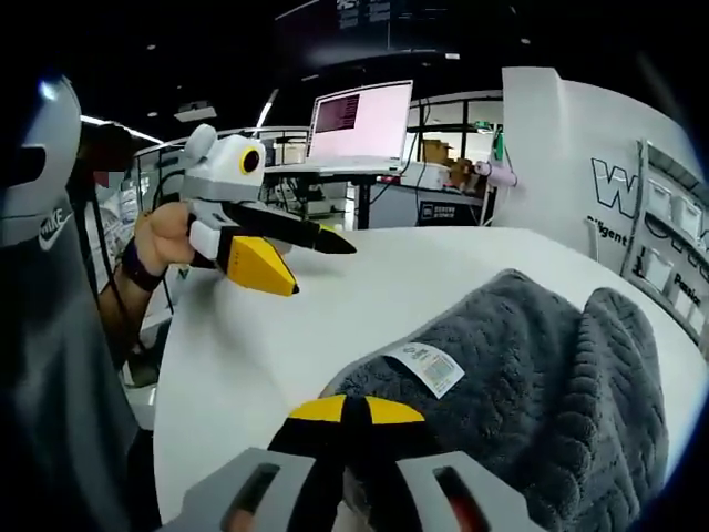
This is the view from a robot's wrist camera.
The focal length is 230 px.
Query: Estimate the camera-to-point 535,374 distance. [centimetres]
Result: 12.6cm
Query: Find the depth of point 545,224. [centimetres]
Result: 171.6cm
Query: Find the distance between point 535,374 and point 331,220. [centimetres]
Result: 397.2cm
